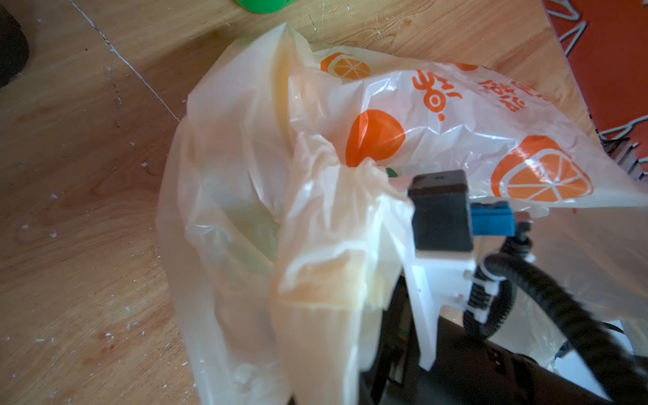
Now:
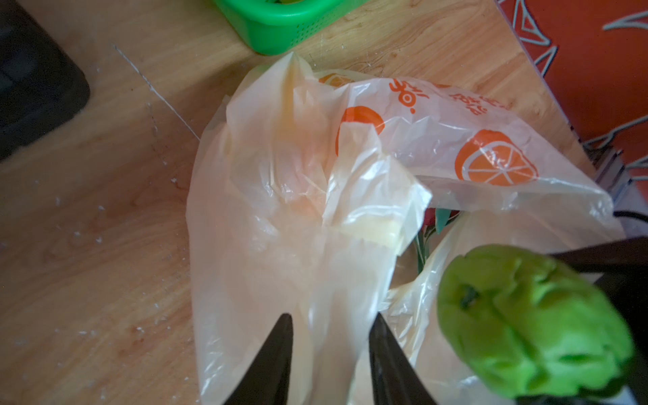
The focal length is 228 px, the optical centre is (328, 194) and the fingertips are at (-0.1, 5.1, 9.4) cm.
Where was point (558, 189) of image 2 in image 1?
[611, 203]
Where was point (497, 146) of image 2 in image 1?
[545, 156]
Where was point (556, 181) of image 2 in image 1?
[612, 193]
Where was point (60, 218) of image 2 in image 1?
[3, 209]
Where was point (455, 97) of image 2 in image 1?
[485, 85]
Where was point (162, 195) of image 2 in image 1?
[130, 183]
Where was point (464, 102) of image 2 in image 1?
[498, 94]
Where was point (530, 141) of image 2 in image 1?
[577, 143]
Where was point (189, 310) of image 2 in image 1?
[166, 314]
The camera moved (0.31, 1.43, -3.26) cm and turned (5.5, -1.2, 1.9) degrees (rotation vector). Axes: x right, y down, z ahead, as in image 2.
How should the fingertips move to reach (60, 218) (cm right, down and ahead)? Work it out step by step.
In image 1: (3, 209)
Lens distortion: small
Without the rotation = (3, 209) rotated by (-5.5, 1.2, -1.9) degrees = (14, 241)
Disparity in x = 14 − 60 = -46 px
Pixels from centre = 14 − 328 = -314 px
Depth = (focal length × move right − pixels from centre × move ahead) / disparity = (228 × 0.31 − (-314) × (-3.26)) / (-46) = (70.68 − 1023.64) / (-46) = -952.96 / (-46) = 20.7 cm
Right of the camera ≈ -24.5 cm
Down from the camera ≈ 2.1 cm
From the fingertips = (right, down, depth) − fingertips = (-24.5, 2.1, 20.7) − (-0.1, 5.1, 9.4) = (-24.4, -3.0, 11.3) cm
Would the fingertips close on that exact spot? no
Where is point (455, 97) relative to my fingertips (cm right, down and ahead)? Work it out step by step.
In image 1: (485, 85)
Lens distortion: small
Without the rotation = (485, 85) rotated by (-5.5, 1.2, -1.9) degrees = (482, 104)
Disparity in x = 482 − 455 = 27 px
Pixels from centre = 482 − 328 = 154 px
Depth = (focal length × move right − pixels from centre × move ahead) / disparity = (228 × 0.31 − 154 × (-3.26)) / 27 = (70.68 − (-502.04)) / 27 = 572.72 / 27 = 21.2 cm
Right of the camera ≈ 11.8 cm
Down from the camera ≈ -8.5 cm
From the fingertips = (right, down, depth) − fingertips = (11.8, -8.5, 21.2) − (-0.1, 5.1, 9.4) = (11.9, -13.6, 11.8) cm
Would the fingertips close on that exact spot? no
